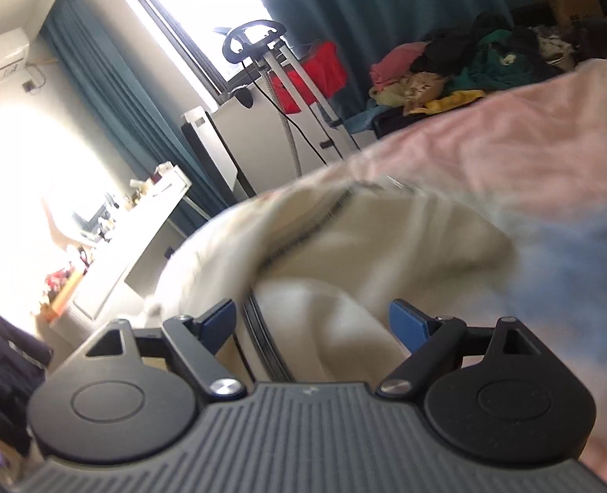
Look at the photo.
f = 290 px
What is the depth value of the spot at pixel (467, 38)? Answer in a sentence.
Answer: The spot at pixel (467, 38) appears at a camera distance of 0.777m.
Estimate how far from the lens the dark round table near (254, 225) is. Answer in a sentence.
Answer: I don't see the dark round table anywhere in the frame.
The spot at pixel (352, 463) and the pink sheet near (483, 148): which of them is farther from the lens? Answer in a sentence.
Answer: Of the spot at pixel (352, 463) and the pink sheet near (483, 148), the one sitting further away is the pink sheet near (483, 148).
